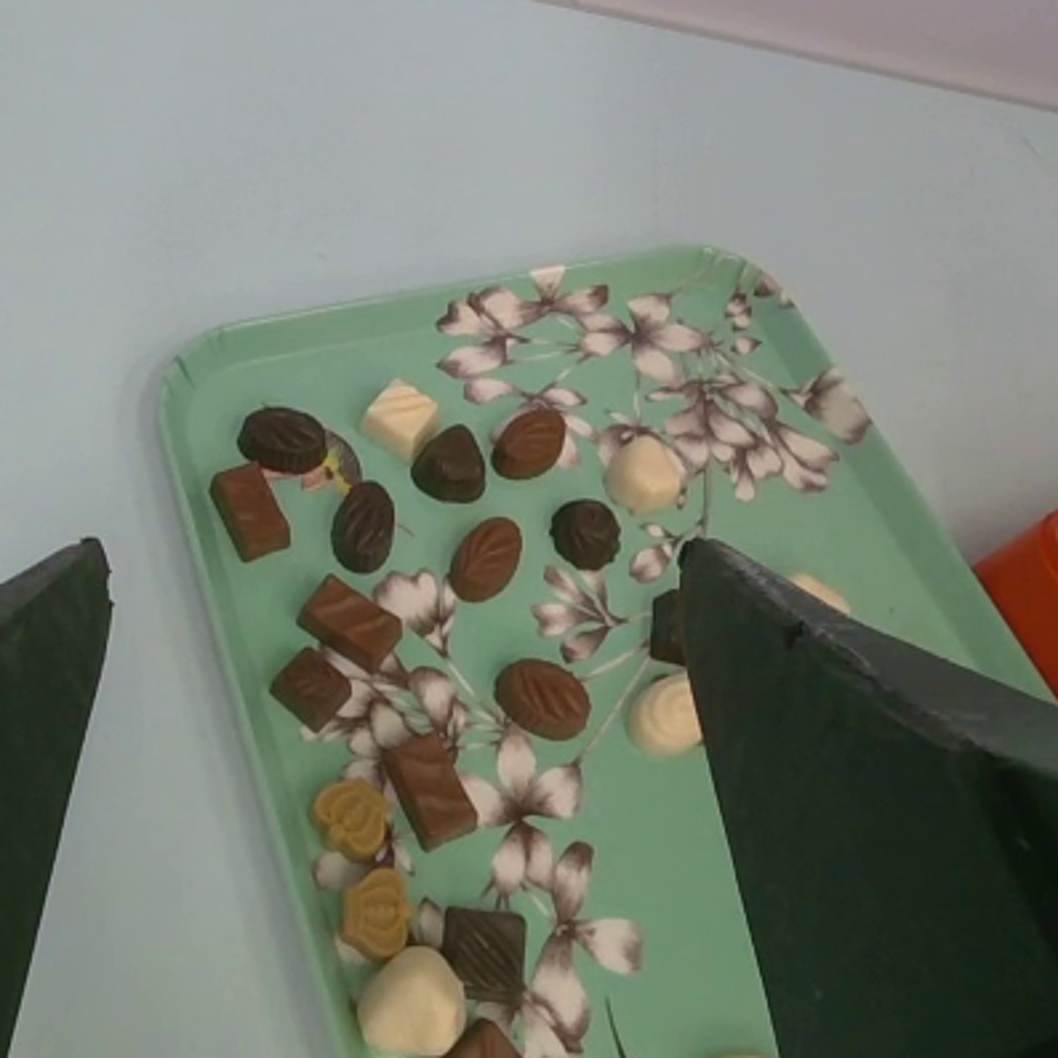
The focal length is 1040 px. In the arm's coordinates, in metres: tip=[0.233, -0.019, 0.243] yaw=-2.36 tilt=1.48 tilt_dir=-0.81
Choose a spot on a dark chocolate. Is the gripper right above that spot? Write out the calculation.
Dark chocolate: at (243, 499)
Spot straight below the gripper: (295, 881)
Error right in the picture ≈ -0.027 m
Error up in the picture ≈ 0.136 m
Picture right, in the arm's axes = (cos(yaw), sin(yaw)) = (cos(-2.36), sin(-2.36)) = (-0.710, -0.704)
Picture up, in the arm's axes = (-sin(yaw), cos(yaw)) = (0.704, -0.710)
Move = error right × picture right + error up × picture up = -0.027 × (-0.710, -0.704) + 0.136 × (0.704, -0.710) = (0.115, -0.078) m
Target = tip + move = (0.233, -0.019) + (0.115, -0.078) = (0.348, -0.097) m
Length of the move = √(0.115² + (-0.078)²) = 0.139 m
Lined up (within 0.02 m)? 0.139 ≥ 0.02, so no
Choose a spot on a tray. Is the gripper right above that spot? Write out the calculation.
Tray: at (603, 846)
Spot straight below the gripper: (295, 881)
Error right in the picture ≈ 0.107 m
Error up in the picture ≈ 0.016 m
Picture right, in the arm's axes = (cos(yaw), sin(yaw)) = (cos(-2.36), sin(-2.36)) = (-0.710, -0.704)
Picture up, in the arm's axes = (-sin(yaw), cos(yaw)) = (0.704, -0.710)
Move = error right × picture right + error up × picture up = 0.107 × (-0.710, -0.704) + 0.016 × (0.704, -0.710) = (-0.065, -0.087) m
Target = tip + move = (0.233, -0.019) + (-0.065, -0.087) = (0.168, -0.106) m
Length of the move = √((-0.065)² + (-0.087)²) = 0.109 m
Lined up (within 0.02 m)? 0.109 ≥ 0.02, so no
